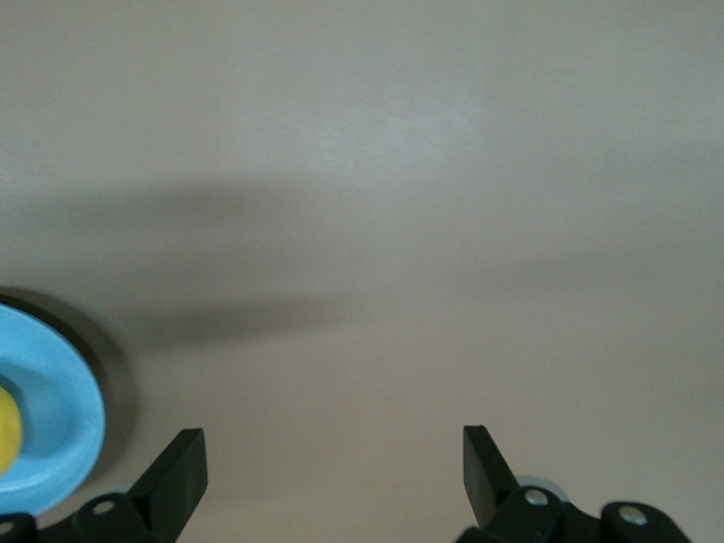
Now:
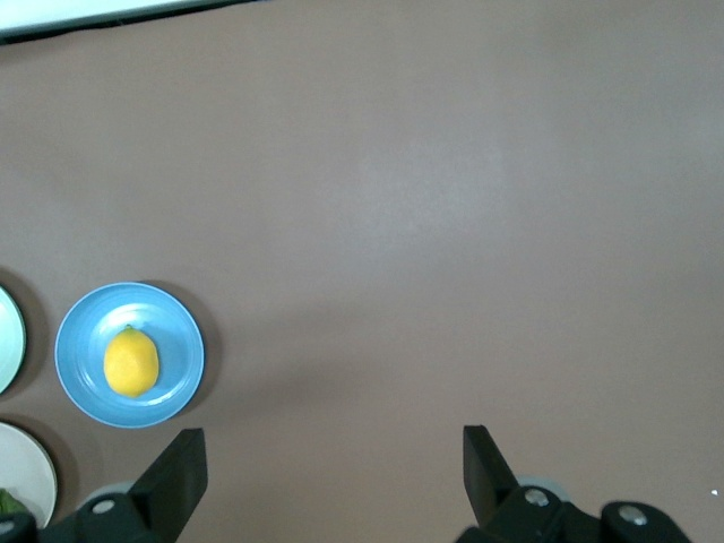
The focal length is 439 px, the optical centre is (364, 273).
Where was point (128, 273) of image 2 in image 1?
out of view
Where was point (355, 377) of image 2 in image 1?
[343, 450]
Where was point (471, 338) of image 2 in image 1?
[510, 406]
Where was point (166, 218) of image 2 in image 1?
[40, 184]
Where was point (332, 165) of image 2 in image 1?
[345, 128]
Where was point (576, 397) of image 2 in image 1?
[622, 480]
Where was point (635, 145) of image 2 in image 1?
out of view
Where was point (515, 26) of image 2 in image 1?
out of view
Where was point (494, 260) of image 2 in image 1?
[562, 303]
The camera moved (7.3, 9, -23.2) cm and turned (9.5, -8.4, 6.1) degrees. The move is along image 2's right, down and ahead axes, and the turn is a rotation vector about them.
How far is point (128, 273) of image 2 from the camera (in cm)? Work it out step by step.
Same point in image 1: out of view, so can't triangulate
Estimated depth ≈ 60.5 cm
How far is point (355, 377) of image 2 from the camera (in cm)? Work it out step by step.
Same point in image 1: (343, 450)
Lens distortion: small
Without the rotation = (343, 450) rotated by (-9.5, 8.4, -6.1) degrees = (433, 541)
Shift in y = 541 - 377 = 164 px
Pixels from centre = 541 - 273 = 268 px
Depth = (focal length · move down - pixels from centre · move ahead) / shift = (439 · 9 - 268 · (-23.2)) / 164 = (3951 - (-6217.6)) / 164 = 10168.6 / 164 = 62.0 cm
